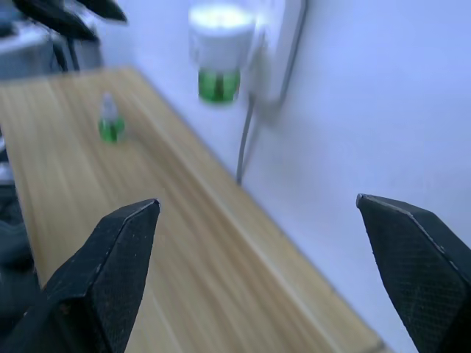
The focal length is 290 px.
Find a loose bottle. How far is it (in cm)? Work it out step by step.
Pixel: (111, 125)
Edge pixels: (99, 117), (121, 117)
Span in the image = 121 - 99 = 22 px
Physical span ~ 3.6 cm
Depth = focal length * physical span / span in the image = 290 * 3.6 / 22 = 47.5 cm
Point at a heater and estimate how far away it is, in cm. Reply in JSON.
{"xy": [219, 35], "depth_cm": 25.0}
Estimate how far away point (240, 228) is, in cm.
42.3
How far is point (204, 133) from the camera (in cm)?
52.9
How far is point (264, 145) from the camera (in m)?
0.39
